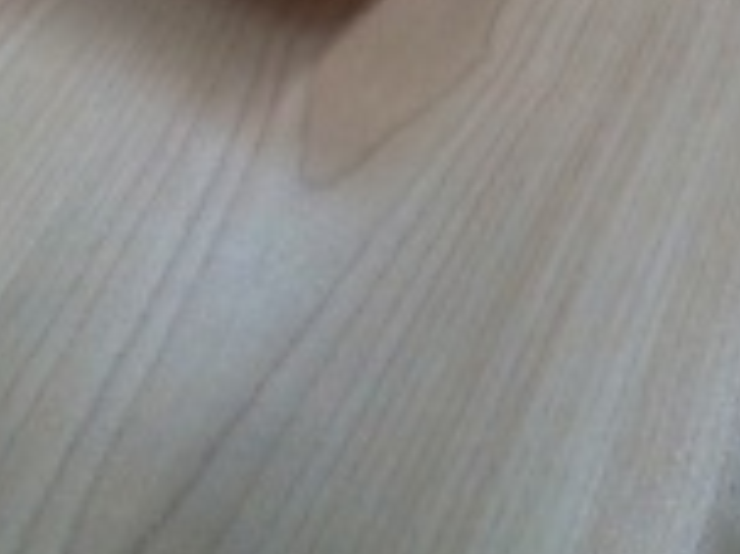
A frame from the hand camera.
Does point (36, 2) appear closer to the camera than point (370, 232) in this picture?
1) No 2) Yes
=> 1
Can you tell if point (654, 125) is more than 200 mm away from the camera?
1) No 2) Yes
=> 1
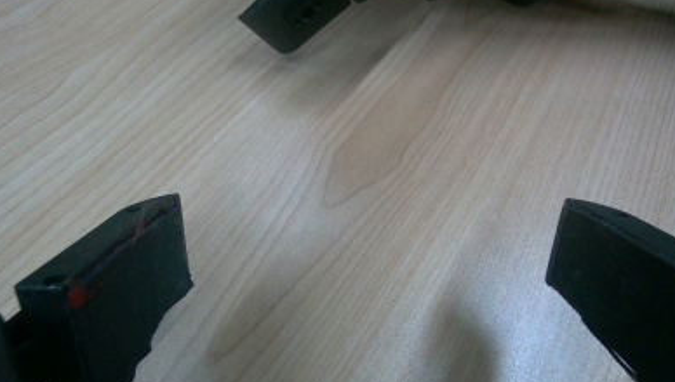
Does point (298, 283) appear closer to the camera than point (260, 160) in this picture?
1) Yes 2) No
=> 1
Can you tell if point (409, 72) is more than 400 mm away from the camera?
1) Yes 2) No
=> 2
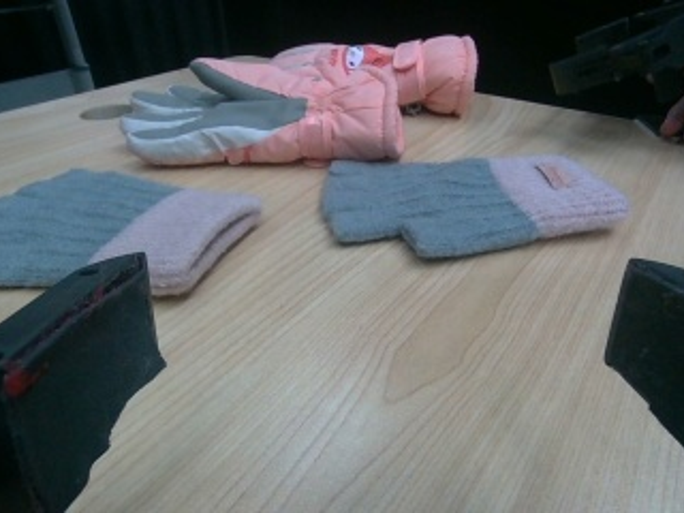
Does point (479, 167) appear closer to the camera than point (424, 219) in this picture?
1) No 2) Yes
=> 1
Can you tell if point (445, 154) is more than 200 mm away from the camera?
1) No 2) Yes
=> 2
